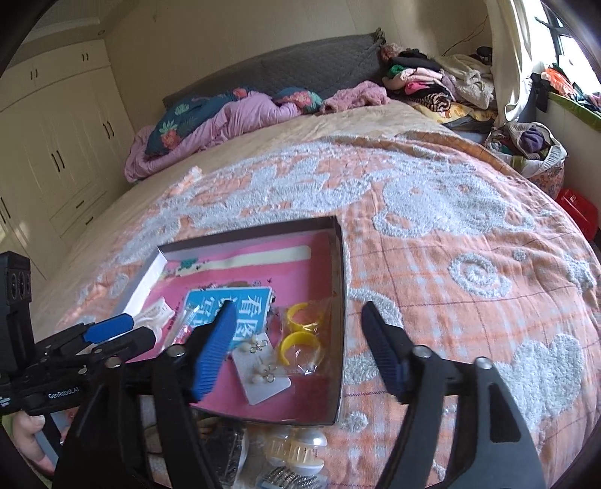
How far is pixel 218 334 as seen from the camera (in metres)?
0.09

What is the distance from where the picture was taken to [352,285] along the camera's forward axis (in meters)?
0.24

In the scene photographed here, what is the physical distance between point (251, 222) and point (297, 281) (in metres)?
0.17

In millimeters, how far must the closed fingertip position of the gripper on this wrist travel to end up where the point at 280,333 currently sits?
88

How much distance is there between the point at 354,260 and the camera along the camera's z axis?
0.27 metres

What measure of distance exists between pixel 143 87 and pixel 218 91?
1139 mm

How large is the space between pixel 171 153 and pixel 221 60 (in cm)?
118.5

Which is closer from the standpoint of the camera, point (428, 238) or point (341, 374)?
point (341, 374)

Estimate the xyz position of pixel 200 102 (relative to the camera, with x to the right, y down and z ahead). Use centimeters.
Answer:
(-69.4, -102.8, 129.4)

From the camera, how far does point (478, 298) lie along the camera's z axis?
0.555ft

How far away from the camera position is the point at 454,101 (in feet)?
3.27

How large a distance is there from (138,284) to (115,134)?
276.6 cm

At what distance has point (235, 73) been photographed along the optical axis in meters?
1.56

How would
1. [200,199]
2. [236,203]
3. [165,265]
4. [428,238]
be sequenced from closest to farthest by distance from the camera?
[428,238] < [165,265] < [236,203] < [200,199]

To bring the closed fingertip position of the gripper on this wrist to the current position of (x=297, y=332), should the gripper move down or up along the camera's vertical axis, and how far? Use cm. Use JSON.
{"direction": "down", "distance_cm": 3.6}

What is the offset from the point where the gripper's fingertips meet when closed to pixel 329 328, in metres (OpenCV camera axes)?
(0.025, 0.034, 0.062)

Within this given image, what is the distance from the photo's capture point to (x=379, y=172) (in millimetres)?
425

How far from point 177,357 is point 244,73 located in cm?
218.4

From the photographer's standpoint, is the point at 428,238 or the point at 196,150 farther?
the point at 196,150

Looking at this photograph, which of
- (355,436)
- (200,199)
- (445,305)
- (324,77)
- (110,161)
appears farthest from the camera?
(110,161)

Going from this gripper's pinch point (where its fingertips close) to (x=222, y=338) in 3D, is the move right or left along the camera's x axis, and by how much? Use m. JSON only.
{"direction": "left", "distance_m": 0.036}

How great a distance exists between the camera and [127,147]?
2.01 metres

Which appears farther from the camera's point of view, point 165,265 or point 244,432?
point 165,265

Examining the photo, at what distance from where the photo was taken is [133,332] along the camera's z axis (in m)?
0.13

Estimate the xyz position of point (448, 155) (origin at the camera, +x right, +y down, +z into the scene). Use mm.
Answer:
(341, -208, 413)

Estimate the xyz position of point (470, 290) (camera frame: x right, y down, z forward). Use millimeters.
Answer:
(170, 43, 179)

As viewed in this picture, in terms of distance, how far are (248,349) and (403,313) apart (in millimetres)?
145
